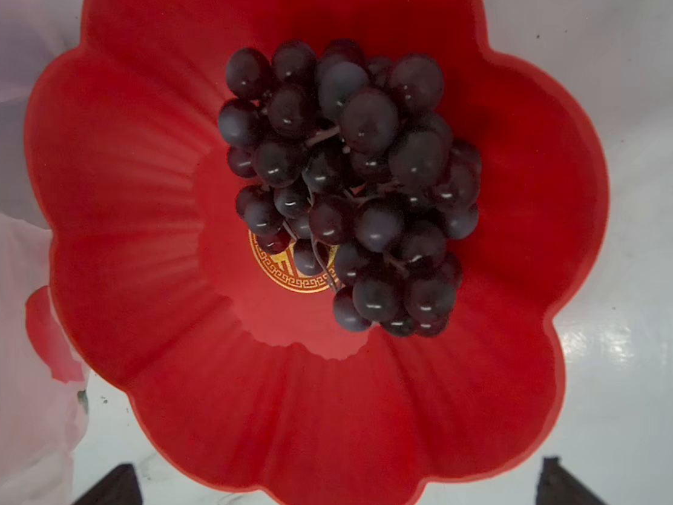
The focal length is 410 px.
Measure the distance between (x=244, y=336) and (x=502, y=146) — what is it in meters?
0.172

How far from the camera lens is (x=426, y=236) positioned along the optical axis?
0.143 m

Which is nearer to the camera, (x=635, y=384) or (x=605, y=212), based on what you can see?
(x=605, y=212)

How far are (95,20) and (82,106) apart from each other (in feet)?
0.127

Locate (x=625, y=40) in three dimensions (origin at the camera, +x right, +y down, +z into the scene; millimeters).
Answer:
(110, -75, 156)

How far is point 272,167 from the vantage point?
0.509 ft

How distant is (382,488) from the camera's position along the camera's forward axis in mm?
193

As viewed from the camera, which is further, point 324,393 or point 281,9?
point 324,393

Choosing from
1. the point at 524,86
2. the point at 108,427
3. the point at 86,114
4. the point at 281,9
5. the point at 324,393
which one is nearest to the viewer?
the point at 524,86

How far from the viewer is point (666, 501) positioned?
20.1cm

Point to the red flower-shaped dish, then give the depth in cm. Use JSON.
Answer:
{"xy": [335, 415], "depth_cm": 22.1}

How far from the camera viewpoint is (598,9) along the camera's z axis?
156 millimetres

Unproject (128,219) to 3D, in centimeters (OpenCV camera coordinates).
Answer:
(-11.4, -1.7, 22.3)

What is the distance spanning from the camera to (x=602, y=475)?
0.678 feet

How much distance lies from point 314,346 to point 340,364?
0.71 inches

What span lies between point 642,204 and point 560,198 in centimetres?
6.0

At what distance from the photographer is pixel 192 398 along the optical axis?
0.232 metres

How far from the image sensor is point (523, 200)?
151 millimetres
